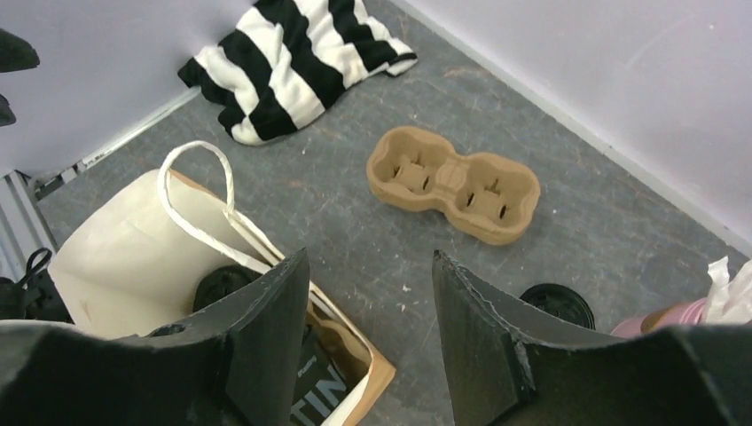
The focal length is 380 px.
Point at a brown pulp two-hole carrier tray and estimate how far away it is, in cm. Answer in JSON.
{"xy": [479, 186], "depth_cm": 51.3}
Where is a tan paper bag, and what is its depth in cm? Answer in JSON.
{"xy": [131, 264], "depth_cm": 31.5}
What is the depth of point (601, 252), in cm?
50.2
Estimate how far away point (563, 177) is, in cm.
55.0
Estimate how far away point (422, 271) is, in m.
0.514
